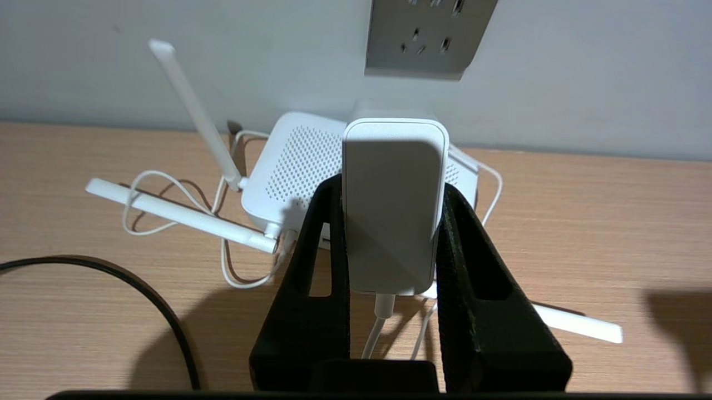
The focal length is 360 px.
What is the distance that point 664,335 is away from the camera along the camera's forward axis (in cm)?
30.6

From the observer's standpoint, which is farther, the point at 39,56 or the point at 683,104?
the point at 683,104

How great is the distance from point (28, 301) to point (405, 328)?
33.1cm

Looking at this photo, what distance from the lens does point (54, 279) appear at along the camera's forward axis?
0.322 meters

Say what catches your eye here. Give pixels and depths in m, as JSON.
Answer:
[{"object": "white adapter", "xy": [391, 211], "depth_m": 0.106}, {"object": "grey wall socket", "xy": [428, 39], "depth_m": 0.287}, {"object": "router", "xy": [295, 166], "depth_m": 0.334}]

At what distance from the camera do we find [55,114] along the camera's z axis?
336 millimetres

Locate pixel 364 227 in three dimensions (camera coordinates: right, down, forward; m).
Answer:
(0.002, 0.007, 0.109)

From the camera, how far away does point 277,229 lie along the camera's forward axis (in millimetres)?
312

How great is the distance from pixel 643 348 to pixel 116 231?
1.604ft

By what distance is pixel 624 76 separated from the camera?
1.092 ft

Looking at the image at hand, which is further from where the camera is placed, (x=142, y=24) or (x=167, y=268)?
(x=167, y=268)

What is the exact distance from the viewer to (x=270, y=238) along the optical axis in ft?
1.017

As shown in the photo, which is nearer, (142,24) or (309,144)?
(142,24)

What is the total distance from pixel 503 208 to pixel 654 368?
0.588ft

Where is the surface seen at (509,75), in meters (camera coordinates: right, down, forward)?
(0.139, -0.118, 0.326)

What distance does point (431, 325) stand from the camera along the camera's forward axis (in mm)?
310

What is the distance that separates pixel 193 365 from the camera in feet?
0.929

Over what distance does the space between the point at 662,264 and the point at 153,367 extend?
467 millimetres
